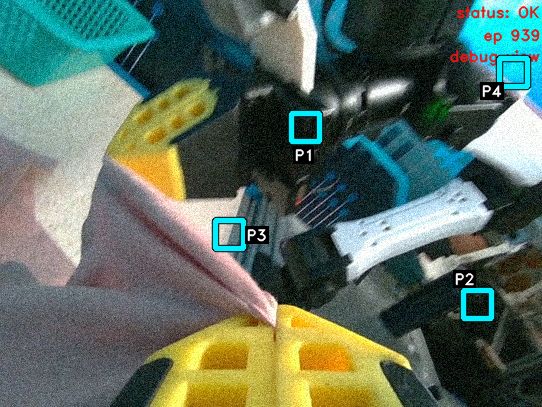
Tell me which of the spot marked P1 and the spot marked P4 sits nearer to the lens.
The spot marked P1.
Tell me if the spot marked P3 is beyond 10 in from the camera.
Yes.
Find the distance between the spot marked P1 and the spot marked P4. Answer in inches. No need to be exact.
Roughly 25 in.
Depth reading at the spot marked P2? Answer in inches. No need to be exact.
Roughly 110 in.
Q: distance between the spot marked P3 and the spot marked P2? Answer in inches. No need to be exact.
Roughly 119 in.
